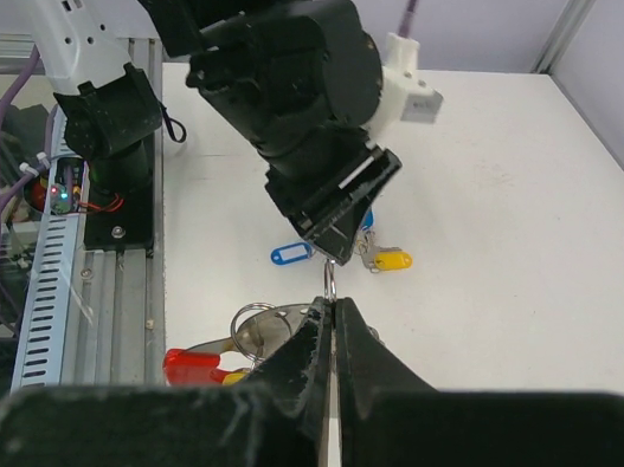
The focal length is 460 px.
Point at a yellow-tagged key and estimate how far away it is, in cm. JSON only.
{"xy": [386, 260], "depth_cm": 53.9}
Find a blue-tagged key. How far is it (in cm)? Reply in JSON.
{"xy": [296, 252], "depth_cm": 52.8}
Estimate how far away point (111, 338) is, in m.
0.436
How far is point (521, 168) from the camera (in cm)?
69.4
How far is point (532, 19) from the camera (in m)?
0.842
